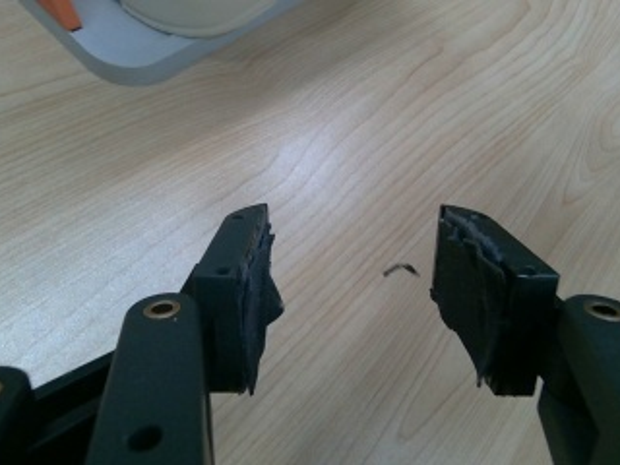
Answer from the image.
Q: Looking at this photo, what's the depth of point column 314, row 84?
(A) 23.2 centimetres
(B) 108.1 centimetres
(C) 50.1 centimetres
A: (A)
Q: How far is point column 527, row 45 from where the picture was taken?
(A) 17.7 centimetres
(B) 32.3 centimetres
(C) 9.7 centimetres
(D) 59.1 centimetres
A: (B)
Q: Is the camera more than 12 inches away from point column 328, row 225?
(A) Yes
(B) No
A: (B)
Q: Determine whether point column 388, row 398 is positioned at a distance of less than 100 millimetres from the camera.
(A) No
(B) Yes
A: (A)
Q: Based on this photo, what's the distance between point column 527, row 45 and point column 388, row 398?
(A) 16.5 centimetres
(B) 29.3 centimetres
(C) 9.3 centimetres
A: (B)
